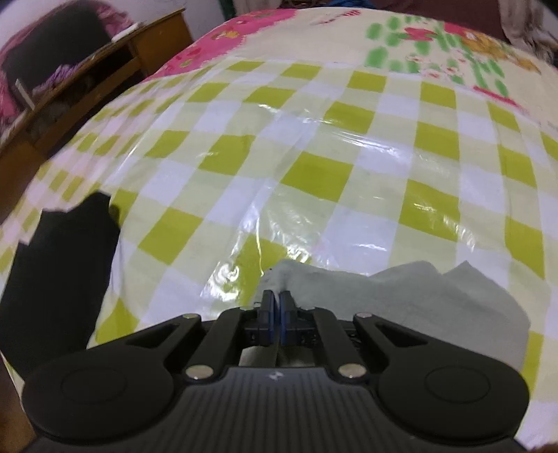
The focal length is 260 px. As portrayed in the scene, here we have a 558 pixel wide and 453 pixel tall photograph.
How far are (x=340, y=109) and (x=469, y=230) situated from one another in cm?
20.5

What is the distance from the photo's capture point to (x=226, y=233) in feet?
0.707

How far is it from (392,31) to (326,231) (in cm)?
63.7

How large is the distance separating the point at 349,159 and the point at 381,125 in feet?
0.238

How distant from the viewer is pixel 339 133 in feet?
0.856

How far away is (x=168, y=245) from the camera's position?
0.224 metres

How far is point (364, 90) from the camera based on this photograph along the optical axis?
12.07 inches

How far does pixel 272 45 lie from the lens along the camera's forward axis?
48.6cm

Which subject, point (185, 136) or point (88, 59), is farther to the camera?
point (88, 59)

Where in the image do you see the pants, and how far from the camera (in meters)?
[419, 296], 0.134 meters

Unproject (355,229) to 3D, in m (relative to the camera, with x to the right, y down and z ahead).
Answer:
(0.064, 0.002, 0.196)

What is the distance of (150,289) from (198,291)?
0.051m

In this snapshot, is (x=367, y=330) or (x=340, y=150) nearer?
(x=367, y=330)

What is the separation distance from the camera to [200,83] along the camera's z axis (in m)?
0.392

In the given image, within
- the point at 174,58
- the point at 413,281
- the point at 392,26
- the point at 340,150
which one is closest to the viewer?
the point at 413,281

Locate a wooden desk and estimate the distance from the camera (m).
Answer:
(87, 80), 0.797 m

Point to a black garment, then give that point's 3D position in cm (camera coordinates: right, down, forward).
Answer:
(63, 272), at (-23.9, 5.2, 21.6)

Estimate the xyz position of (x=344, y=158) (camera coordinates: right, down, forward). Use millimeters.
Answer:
(69, -67, 240)

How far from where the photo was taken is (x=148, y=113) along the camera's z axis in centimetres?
42.1

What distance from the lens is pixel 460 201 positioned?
186 millimetres
